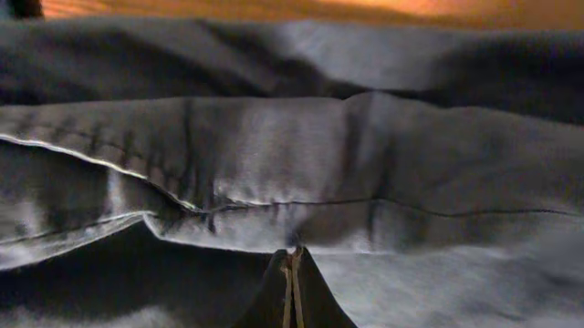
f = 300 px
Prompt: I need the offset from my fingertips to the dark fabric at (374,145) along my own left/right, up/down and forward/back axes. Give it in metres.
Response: right by 0.03 metres, then up by 0.03 metres, then forward by 0.03 metres

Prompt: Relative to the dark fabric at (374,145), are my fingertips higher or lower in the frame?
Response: lower

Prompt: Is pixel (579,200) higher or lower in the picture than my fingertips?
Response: higher

